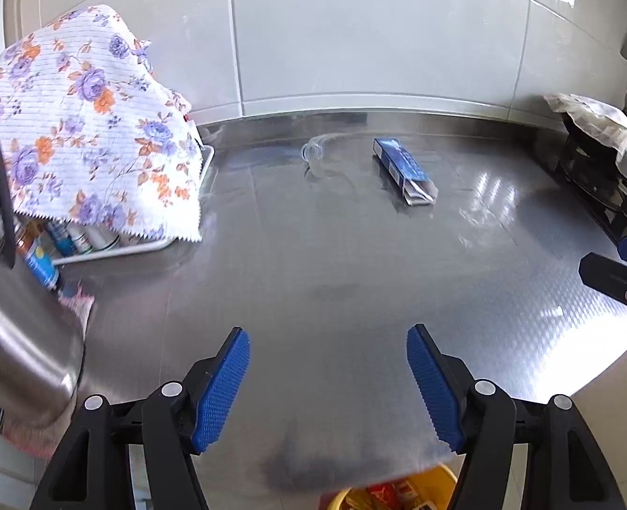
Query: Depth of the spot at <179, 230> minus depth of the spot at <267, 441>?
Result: 12.7 cm farther.
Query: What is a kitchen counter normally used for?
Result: Preparing food
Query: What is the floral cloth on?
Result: The floral cloth is draped over a white rack.
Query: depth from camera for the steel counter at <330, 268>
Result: Around 28.1 cm.
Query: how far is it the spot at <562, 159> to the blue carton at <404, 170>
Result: I get 47.8 cm.
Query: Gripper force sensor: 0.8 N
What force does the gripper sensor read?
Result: 0.8 N
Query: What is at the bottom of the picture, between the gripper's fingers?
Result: It is a yellow container with red and yellow items in it.
